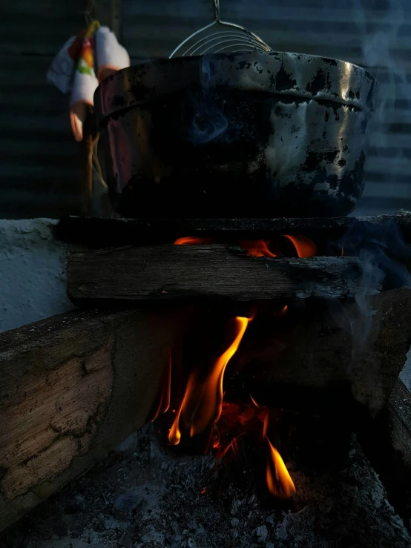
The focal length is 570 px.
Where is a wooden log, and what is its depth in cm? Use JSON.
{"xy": [205, 274], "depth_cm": 59.8}
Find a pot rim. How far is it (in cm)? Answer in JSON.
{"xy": [239, 78], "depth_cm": 60.8}
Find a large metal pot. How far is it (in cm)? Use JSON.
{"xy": [235, 136], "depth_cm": 62.2}
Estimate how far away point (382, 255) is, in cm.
66.9
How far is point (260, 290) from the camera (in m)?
0.593
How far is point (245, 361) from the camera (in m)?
0.649
